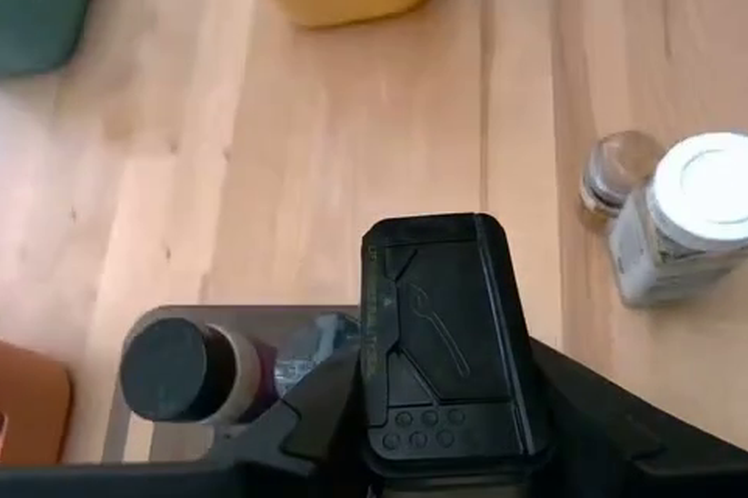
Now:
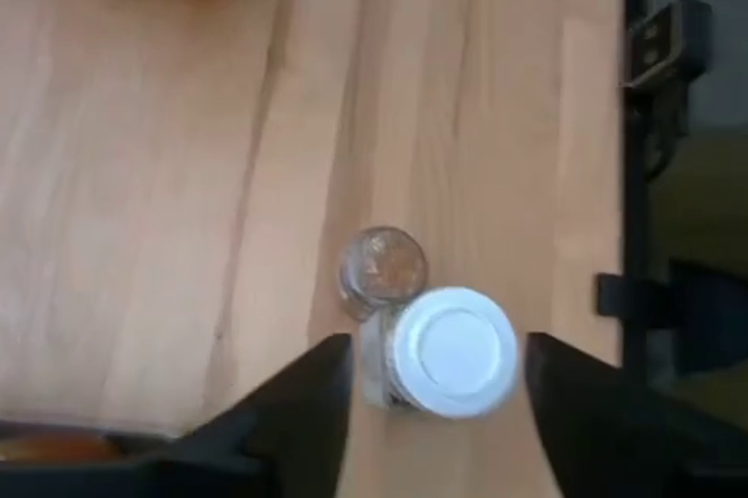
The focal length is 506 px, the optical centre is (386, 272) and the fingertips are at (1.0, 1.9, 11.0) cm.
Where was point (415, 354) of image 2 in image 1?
[681, 194]
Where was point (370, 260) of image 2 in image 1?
[612, 158]
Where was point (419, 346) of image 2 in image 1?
[680, 187]
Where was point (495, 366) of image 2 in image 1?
out of view
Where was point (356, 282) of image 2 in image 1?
[602, 180]
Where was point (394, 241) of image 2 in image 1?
[629, 140]
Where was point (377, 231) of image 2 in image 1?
[611, 137]
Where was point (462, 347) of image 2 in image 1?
[727, 180]
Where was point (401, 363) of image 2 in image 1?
[667, 204]
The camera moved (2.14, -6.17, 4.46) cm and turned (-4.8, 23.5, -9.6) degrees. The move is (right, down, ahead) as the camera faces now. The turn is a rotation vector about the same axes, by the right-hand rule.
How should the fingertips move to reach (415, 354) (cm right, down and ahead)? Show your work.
Same point in image 1: (681, 194)
Lens distortion: small
With the camera's turn undone = (681, 194) rotated by (4.8, -23.5, 9.6) degrees = (459, 191)
Disparity in y = 191 - 354 = -163 px
Pixels from centre = 191 - 272 = -81 px
Depth = (focal length * move down - pixels from centre * move ahead) / disparity = (506 * (-6.17) - (-81) * 4.46) / (-163) = (-3122.02 - (-361.26)) / (-163) = -2760.76 / (-163) = 16.9 cm
Right of the camera = (x - centre x) * depth / focal length = (415 - 386) * 16.9 / 506 = 1.0 cm
Down from the camera = (y - centre y) * depth / focal length = (354 - 272) * 16.9 / 506 = 2.7 cm
Offset = (right, down, depth) - fingertips = (1.0, 2.7, 16.9) - (1.0, 1.9, 11.0) = (0.0, 0.8, 5.9) cm
If I closed now, would that point be between the fingertips? no
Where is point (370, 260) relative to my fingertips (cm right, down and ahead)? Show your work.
Same point in image 1: (612, 158)
Lens distortion: small
With the camera's turn undone = (612, 158) rotated by (4.8, -23.5, 9.6) degrees = (411, 145)
Disparity in y = 145 - 260 = -115 px
Pixels from centre = 145 - 272 = -127 px
Depth = (focal length * move down - pixels from centre * move ahead) / disparity = (506 * (-6.17) - (-127) * 4.46) / (-115) = (-3122.02 - (-566.42)) / (-115) = -2555.6 / (-115) = 22.2 cm
Right of the camera = (x - centre x) * depth / focal length = (370 - 386) * 22.2 / 506 = -0.7 cm
Down from the camera = (y - centre y) * depth / focal length = (260 - 272) * 22.2 / 506 = -0.5 cm
Offset = (right, down, depth) - fingertips = (-0.7, -0.5, 22.2) - (1.0, 1.9, 11.0) = (-1.7, -2.4, 11.2) cm
If I closed now, would that point be between the fingertips? no
